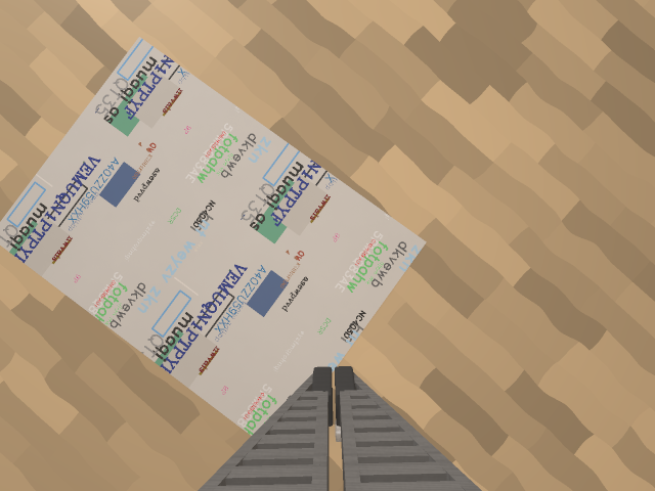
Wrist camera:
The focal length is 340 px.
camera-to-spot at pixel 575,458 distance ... 27.1 centimetres.
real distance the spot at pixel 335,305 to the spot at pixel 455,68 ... 22.0 centimetres.
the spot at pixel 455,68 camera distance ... 28.4 centimetres.
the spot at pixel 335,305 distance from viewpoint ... 27.8 centimetres.
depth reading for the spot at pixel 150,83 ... 28.8 centimetres.
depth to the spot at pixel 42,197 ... 28.6 centimetres.
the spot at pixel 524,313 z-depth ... 27.5 centimetres.
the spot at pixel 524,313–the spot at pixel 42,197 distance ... 40.8 centimetres.
